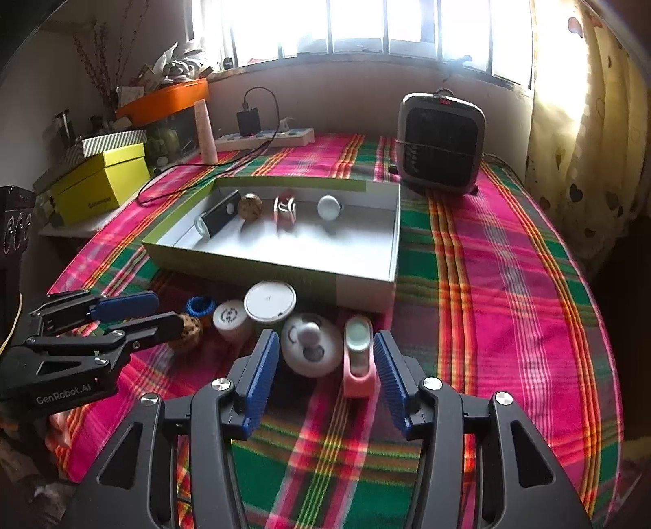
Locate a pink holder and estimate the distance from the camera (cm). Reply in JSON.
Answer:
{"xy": [358, 358], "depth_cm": 13.5}

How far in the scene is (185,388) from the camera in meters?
0.142

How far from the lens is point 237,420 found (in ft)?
0.213

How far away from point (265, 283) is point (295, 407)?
0.273 feet

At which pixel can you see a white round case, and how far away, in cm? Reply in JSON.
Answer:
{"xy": [311, 345], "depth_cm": 14.4}

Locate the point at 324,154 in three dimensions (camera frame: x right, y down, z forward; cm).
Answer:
(0.3, -22.1, 43.4)

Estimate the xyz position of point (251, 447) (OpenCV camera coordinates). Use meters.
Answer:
(-0.042, 0.102, 0.116)

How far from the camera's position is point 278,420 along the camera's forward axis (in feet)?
0.424

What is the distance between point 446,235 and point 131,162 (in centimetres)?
62.5

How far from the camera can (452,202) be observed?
0.294 meters

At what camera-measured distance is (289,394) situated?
0.463 ft

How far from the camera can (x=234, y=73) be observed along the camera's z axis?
51.8 centimetres

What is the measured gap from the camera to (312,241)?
0.243 metres

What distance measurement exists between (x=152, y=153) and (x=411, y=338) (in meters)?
0.759

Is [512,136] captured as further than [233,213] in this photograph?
Yes

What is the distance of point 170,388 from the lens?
141 mm

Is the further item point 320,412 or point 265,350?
point 320,412

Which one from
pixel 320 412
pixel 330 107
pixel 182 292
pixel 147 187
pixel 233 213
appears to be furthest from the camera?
pixel 330 107

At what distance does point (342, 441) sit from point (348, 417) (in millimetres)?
15
